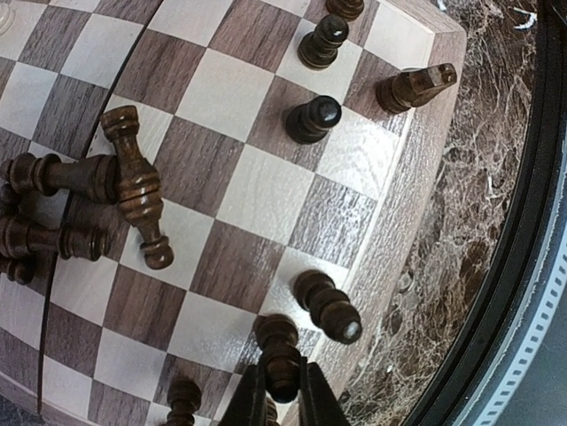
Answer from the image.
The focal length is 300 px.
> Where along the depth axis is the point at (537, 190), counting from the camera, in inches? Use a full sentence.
The camera is separated from the point at (537, 190) by 6.8 in.
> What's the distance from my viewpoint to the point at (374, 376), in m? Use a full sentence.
The point at (374, 376) lies at roughly 0.160 m from the camera.
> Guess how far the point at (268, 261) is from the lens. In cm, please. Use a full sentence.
The distance from the camera to the point at (268, 261) is 11.8 cm.
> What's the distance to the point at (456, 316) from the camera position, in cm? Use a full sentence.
The camera is separated from the point at (456, 316) by 16.6 cm.
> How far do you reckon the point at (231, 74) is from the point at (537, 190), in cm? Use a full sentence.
From the point at (231, 74) to the point at (537, 190) it is 22.8 cm.
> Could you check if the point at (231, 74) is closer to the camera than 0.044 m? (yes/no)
No.
